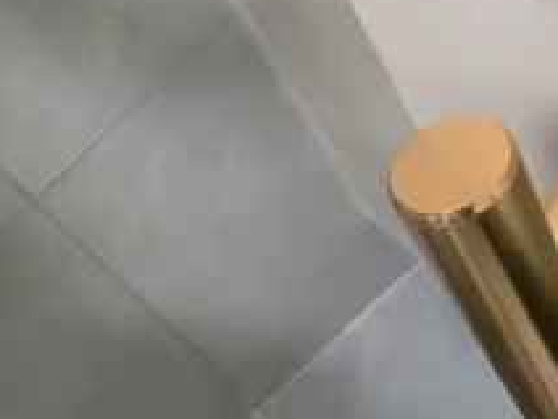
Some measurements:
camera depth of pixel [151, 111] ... 61.6 cm
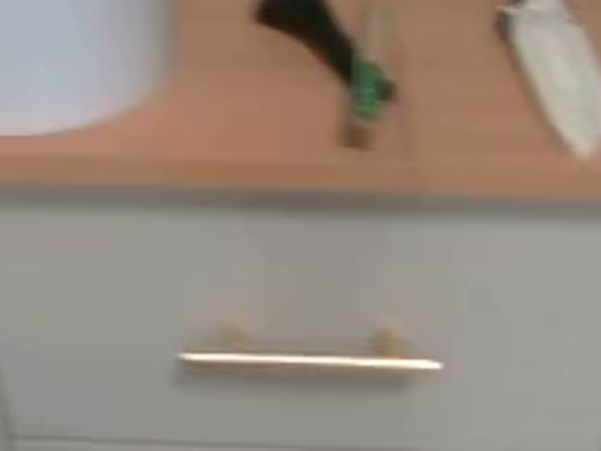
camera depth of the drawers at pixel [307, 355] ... 54.9 cm
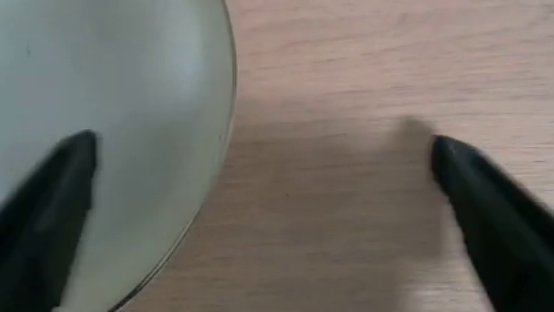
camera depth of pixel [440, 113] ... 13.1 cm
